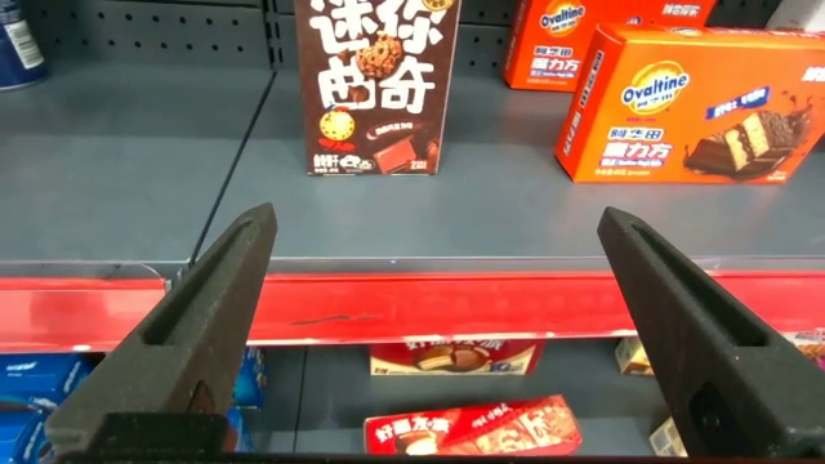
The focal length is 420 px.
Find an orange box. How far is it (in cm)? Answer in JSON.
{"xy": [698, 107], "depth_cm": 28.5}
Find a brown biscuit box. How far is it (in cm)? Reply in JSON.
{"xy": [377, 44], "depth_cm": 25.8}
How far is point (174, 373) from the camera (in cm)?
6.8
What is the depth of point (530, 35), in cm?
41.6
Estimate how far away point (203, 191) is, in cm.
27.4
